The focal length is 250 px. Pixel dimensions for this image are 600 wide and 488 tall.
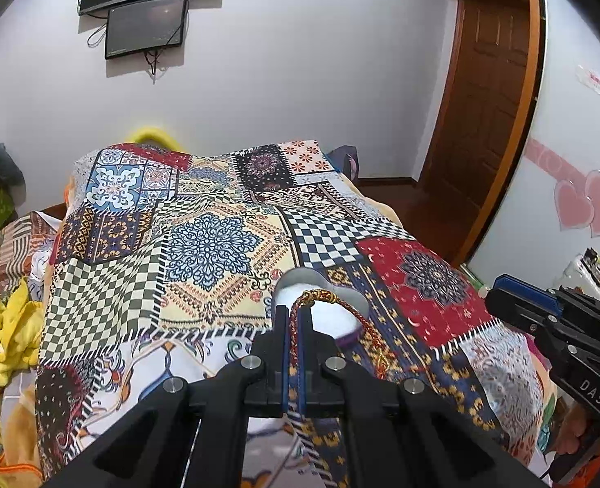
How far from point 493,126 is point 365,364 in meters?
1.895

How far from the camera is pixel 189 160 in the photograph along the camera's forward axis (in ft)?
2.153

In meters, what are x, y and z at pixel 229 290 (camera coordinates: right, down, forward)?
(-0.076, 0.050, 0.262)

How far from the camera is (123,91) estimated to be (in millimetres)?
846

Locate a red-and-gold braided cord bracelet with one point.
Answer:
(324,296)

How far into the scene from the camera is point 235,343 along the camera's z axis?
0.218 meters

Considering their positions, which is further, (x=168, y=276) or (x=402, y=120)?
(x=402, y=120)

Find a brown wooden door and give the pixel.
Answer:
[491, 89]

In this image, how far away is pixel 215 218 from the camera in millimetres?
350

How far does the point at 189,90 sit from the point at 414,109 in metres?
1.620

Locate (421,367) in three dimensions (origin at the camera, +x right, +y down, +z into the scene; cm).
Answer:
(12.1, 12.1, 20.8)

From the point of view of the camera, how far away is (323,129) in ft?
4.888

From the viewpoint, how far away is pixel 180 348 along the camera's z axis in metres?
0.191

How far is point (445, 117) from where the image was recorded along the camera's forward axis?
159.8 cm

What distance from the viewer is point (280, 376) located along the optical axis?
7.4 cm

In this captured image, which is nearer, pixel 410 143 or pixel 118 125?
pixel 118 125

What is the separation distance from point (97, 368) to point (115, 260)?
0.731ft

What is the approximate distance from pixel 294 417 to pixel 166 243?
0.260 m

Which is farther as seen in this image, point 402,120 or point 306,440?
point 402,120
